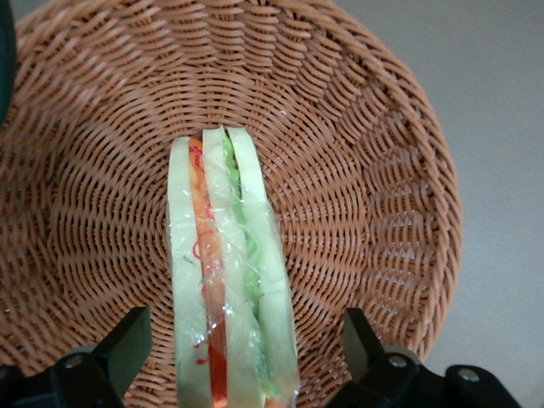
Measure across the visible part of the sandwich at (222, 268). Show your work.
True span ≈ 5.0 cm
Opposite edges: (170, 271), (284, 265)
Apparent span = √((284 − 170)² + (271 − 265)²) = 114 px
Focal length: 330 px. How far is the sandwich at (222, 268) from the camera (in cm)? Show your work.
Distance = focal length × true span / apparent span = 330 × 5.0 / 114 = 14.5 cm
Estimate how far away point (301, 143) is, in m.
0.219
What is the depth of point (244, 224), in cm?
15.5
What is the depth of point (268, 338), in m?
0.132
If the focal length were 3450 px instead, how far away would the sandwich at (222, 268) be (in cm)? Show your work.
Distance = focal length × true span / apparent span = 3450 × 5.0 / 114 = 151.3 cm
